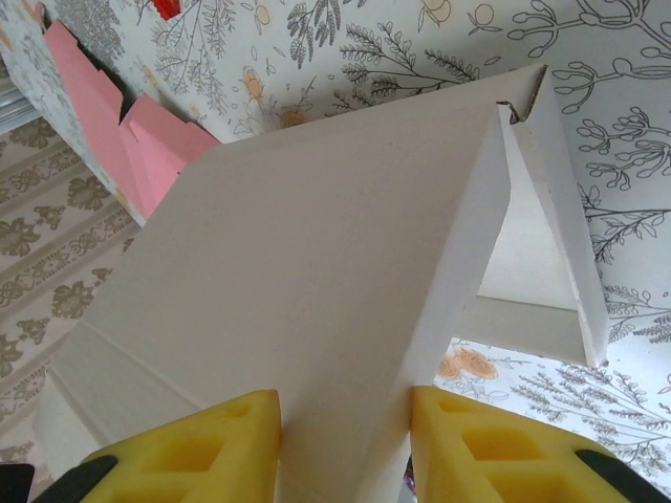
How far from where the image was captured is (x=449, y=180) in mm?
103

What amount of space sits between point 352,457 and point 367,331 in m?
0.027

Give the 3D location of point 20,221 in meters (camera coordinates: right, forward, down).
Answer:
(-0.541, 0.688, -0.050)

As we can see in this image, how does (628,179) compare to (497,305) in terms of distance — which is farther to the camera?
(497,305)

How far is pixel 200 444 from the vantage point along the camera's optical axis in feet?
0.234

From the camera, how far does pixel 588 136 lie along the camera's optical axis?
144 mm

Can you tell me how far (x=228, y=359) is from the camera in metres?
0.120

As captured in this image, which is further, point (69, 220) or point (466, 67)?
point (69, 220)

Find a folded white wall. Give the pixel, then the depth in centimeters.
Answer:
(345,313), 10.2 centimeters

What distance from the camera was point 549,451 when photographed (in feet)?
0.205

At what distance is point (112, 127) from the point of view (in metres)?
0.389

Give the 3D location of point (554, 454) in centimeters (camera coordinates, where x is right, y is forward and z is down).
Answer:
(3.3, 6.1, 3.1)

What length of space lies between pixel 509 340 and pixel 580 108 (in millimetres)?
113

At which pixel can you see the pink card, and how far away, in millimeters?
(126, 137), 377 millimeters

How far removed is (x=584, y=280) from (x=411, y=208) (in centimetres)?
8.3

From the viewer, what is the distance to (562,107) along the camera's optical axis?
14.4 centimetres

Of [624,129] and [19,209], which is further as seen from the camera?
[19,209]

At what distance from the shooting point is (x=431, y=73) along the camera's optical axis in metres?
0.169

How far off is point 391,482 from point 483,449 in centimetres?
2.4
